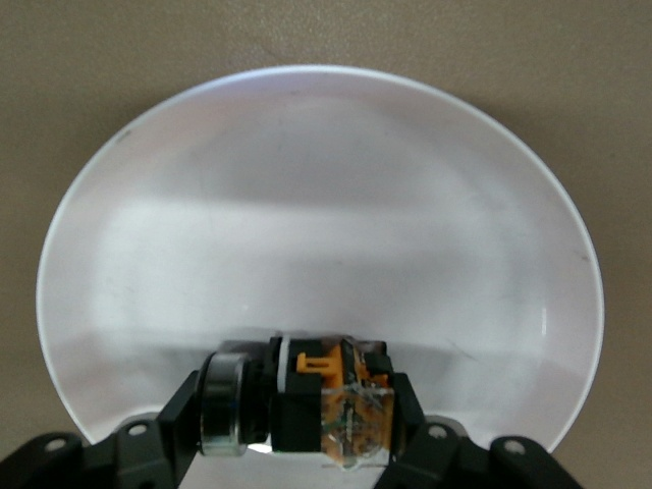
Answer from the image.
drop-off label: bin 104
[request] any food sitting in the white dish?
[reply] No, there's no food in the dish.
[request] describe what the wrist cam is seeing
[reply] A black gripper is over a large white round dish on a tan surface, with a small black and orange part with a clear section between its fingers.
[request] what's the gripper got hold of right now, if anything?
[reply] It's holding a small black part with an orange and clear section and a shiny ring at one end.
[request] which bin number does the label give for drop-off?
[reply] The label says bin 104.
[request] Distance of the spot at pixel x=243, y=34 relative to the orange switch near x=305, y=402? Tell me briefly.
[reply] Estimated: 4.5 inches.
